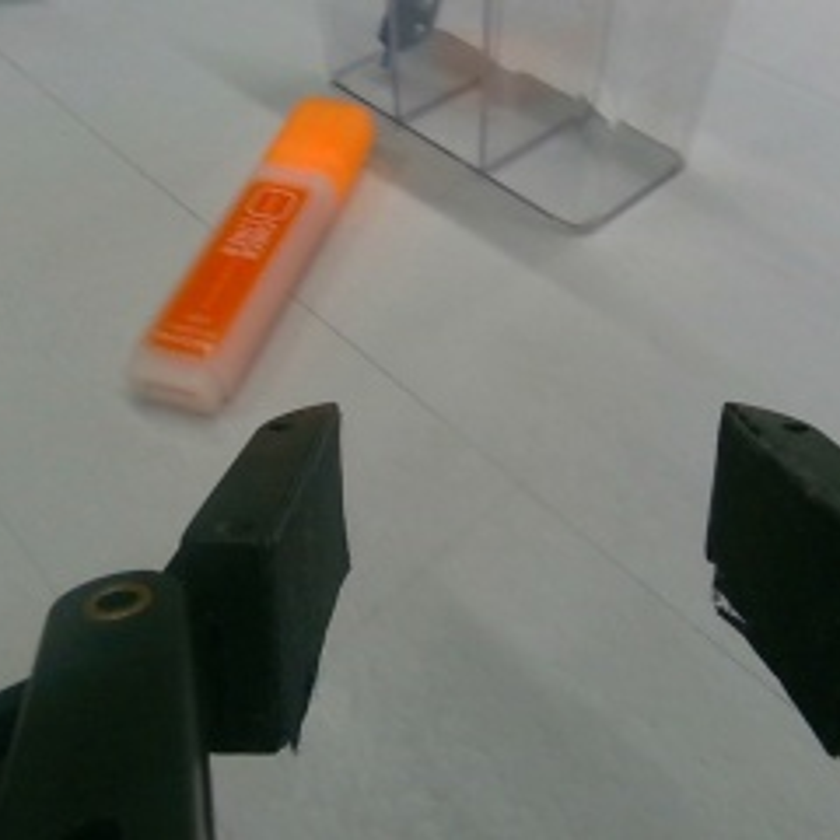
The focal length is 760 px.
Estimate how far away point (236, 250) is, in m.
0.20
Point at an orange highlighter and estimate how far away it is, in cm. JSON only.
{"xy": [208, 334], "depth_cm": 18.7}
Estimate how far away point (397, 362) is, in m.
0.20
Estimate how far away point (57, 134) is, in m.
0.27
